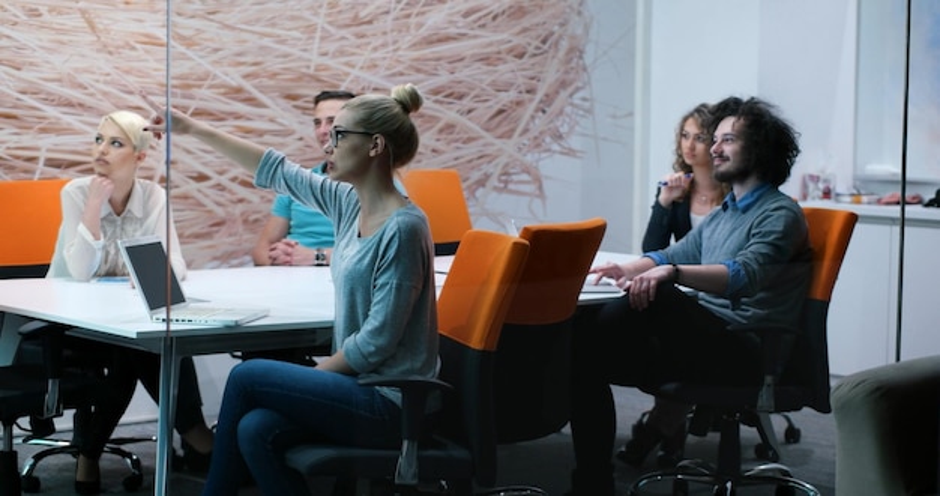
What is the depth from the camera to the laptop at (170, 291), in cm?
349.6
